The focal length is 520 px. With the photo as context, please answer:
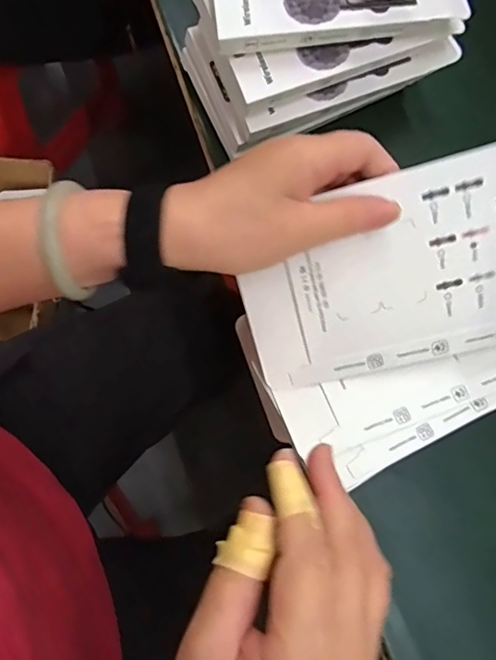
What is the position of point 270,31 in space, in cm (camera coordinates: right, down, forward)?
(1.3, -19.4, 33.8)

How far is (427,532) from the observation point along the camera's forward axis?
1.377ft

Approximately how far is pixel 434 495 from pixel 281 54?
34.4 cm

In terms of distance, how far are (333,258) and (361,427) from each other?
109 millimetres

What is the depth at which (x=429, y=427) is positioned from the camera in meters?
0.344

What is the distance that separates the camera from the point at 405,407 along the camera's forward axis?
34.4 centimetres

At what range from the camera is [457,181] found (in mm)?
299

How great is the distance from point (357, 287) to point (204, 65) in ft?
0.727

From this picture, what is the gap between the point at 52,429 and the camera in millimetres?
483

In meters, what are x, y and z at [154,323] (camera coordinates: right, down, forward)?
(-0.095, -0.007, 0.510)

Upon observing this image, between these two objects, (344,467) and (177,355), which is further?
(177,355)

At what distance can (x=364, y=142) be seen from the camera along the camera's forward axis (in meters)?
0.288

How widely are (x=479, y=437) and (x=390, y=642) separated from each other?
162 millimetres

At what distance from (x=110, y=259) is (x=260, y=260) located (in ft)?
0.271

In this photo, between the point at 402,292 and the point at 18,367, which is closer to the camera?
the point at 402,292

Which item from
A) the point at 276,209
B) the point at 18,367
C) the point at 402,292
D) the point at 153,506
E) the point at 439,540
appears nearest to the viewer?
the point at 276,209

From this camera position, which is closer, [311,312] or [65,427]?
[311,312]

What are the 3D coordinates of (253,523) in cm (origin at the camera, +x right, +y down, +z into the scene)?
(0.1, 8.5, 23.2)

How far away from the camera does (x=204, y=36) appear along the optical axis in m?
0.392

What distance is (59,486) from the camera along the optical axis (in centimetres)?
46.6

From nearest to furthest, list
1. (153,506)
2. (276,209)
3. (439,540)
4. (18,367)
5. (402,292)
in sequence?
(276,209), (402,292), (439,540), (18,367), (153,506)

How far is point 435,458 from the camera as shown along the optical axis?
0.430 m

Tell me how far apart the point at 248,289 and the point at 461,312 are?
0.414 ft
